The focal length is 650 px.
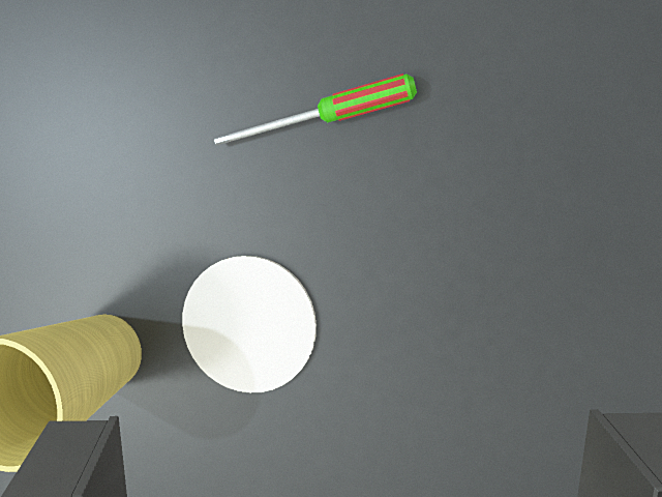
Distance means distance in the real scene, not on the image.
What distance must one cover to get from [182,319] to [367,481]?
0.522ft

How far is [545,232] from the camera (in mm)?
379

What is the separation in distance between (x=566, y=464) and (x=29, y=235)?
0.38 metres

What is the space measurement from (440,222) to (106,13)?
0.25m

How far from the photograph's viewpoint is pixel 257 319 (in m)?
0.41

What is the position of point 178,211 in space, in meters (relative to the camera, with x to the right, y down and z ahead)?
(-0.100, -0.024, 0.417)

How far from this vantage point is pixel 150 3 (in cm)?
40.5

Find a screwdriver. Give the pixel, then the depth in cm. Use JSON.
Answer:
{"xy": [342, 105], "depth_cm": 37.6}

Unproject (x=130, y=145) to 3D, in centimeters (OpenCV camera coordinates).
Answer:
(-13.2, -6.8, 41.7)

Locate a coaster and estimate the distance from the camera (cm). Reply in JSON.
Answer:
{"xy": [249, 324], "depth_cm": 41.2}

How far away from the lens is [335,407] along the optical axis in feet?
1.35

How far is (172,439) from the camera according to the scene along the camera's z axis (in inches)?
17.15

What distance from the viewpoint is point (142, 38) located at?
40.8 cm

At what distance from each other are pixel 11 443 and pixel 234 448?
0.457 ft

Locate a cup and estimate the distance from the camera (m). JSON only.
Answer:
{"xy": [20, 395], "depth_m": 0.383}

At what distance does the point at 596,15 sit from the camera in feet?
1.19

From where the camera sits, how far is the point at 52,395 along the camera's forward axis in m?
0.40

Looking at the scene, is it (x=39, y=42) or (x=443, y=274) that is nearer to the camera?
(x=443, y=274)
